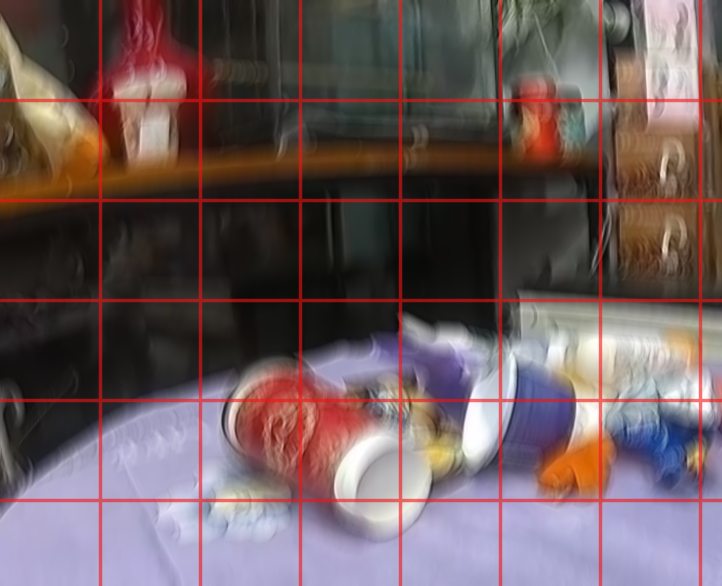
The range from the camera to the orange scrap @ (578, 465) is sixteen inches.
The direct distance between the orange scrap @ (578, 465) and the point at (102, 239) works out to one hundred inches.
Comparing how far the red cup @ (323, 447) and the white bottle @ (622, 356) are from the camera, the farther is the white bottle.
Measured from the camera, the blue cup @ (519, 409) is seventeen inches away.
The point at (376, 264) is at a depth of seventy-six inches.
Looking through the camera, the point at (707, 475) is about sixteen inches away.
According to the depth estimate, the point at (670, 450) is sixteen inches from the camera.
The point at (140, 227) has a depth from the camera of one hundred six inches.
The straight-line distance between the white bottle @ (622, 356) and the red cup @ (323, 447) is twelve inches.
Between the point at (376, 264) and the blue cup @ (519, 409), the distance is fifty-nine inches.
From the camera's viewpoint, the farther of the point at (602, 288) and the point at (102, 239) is the point at (102, 239).
